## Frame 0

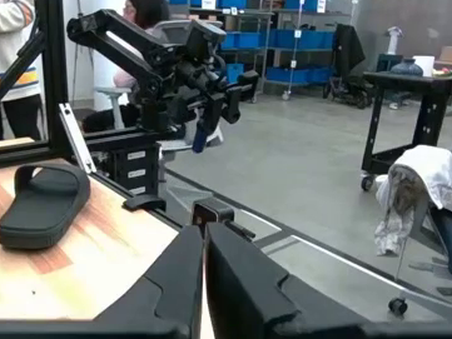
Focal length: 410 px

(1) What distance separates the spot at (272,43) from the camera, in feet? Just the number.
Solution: 20
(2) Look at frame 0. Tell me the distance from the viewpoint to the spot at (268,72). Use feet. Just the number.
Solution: 21
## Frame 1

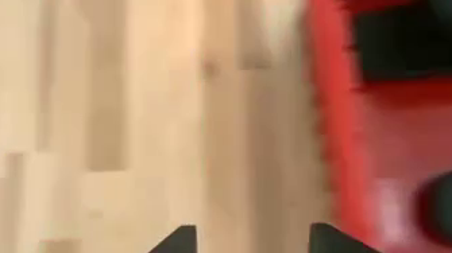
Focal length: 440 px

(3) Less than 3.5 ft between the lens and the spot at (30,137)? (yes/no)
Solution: Yes.
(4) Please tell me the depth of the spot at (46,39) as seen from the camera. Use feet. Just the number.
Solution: 2
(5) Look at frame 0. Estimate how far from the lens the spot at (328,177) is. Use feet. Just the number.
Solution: 12
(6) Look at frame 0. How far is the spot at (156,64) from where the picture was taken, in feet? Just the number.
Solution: 3
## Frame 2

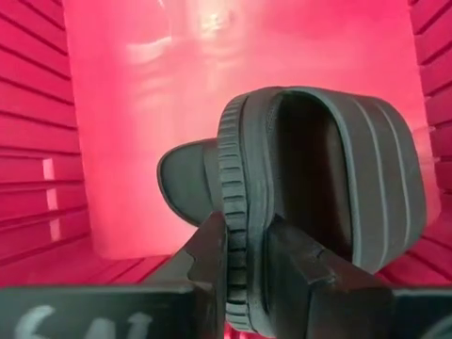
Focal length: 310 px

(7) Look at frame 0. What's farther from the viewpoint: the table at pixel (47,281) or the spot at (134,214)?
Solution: spot at (134,214)
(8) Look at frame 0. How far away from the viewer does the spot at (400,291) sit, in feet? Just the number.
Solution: 7
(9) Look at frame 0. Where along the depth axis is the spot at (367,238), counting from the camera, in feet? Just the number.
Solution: 9
